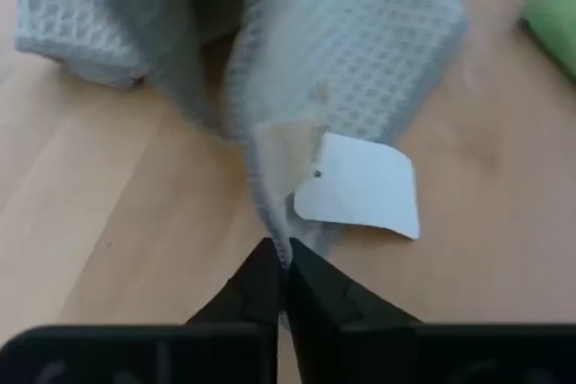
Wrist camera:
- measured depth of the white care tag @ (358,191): 12.8 centimetres
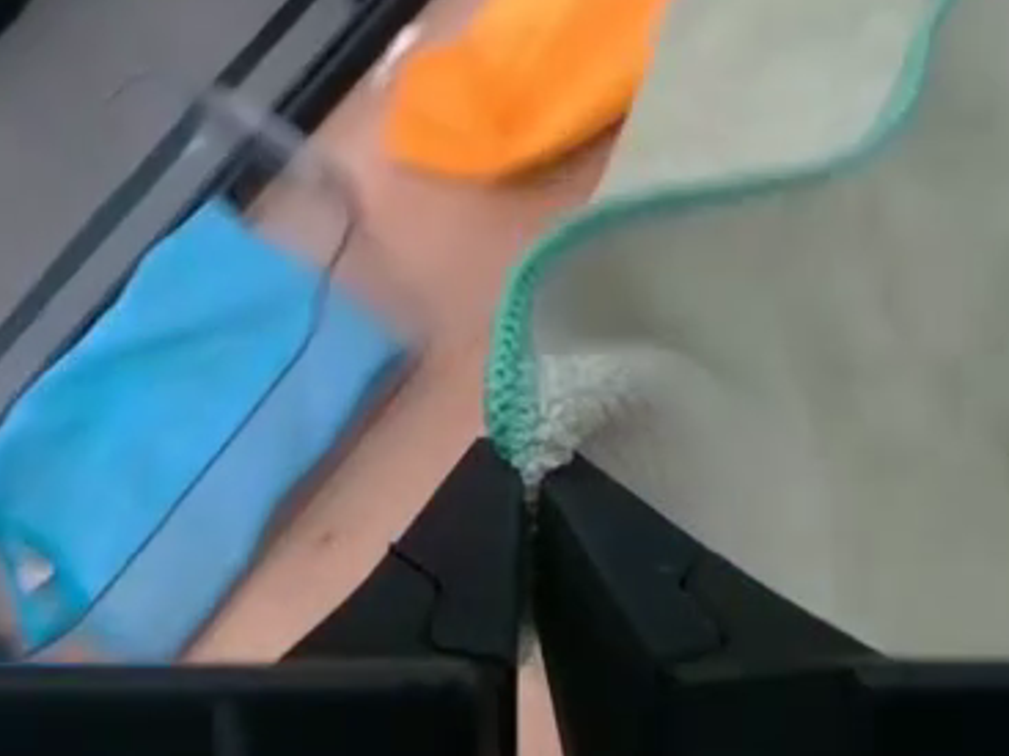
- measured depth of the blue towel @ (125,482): 42.0 centimetres
